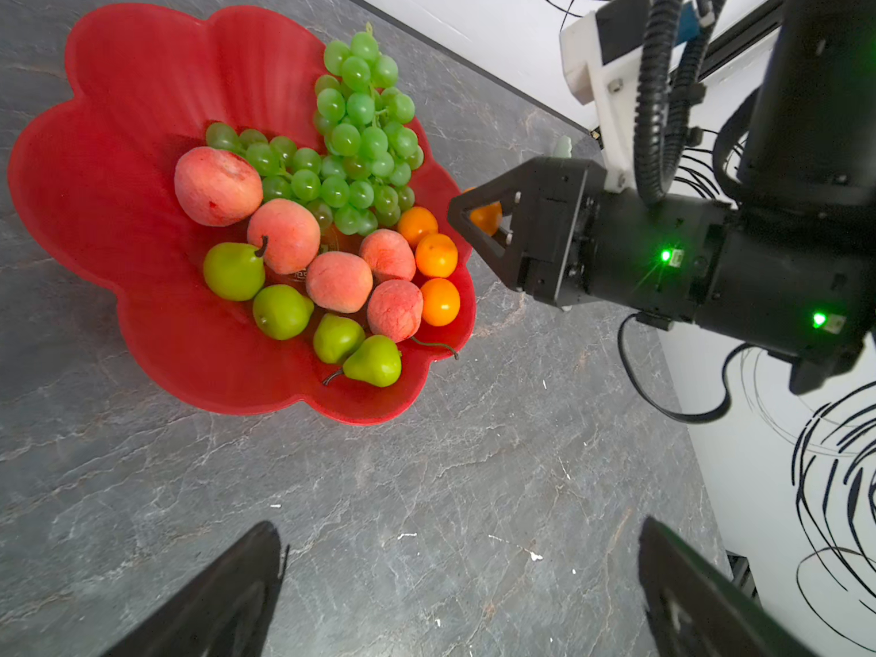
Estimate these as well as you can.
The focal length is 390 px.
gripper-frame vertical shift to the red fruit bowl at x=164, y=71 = 105 mm up
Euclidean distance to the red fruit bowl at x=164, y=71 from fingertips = 268 mm
